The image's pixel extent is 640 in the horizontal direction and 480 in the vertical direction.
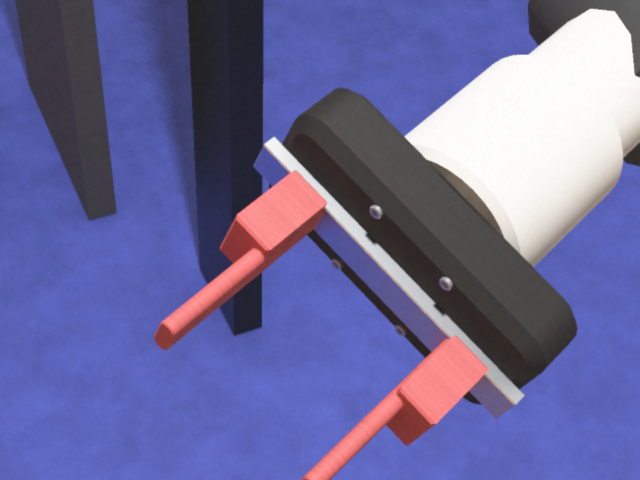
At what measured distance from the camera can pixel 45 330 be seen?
156.9 cm

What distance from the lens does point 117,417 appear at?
1.476 meters

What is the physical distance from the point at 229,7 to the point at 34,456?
589 mm

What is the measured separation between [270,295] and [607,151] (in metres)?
1.195

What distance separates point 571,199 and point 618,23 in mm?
87

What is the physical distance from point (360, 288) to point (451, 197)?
0.056 m

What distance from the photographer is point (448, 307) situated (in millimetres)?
418

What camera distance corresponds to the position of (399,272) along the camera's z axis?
0.422 m

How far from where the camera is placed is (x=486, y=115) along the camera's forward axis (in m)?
0.435

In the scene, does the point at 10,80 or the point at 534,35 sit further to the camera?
the point at 10,80

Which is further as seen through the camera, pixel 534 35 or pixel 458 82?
pixel 458 82

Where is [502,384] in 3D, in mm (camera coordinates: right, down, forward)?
(63, 49, 415)

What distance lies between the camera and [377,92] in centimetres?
194.8

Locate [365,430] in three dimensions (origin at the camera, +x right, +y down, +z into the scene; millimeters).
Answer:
(15, 62, 392)

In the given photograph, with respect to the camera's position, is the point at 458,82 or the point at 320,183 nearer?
the point at 320,183

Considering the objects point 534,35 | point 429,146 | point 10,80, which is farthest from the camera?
point 10,80

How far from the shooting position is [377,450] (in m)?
1.456

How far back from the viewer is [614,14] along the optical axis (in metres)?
0.485

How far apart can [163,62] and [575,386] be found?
87.3 centimetres

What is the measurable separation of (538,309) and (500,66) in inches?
4.17

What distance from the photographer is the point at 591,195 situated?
0.451 meters

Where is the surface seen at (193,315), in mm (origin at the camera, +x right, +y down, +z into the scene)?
(-41, 24, 392)

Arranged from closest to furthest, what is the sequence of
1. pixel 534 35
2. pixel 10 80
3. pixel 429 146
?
pixel 429 146 → pixel 534 35 → pixel 10 80
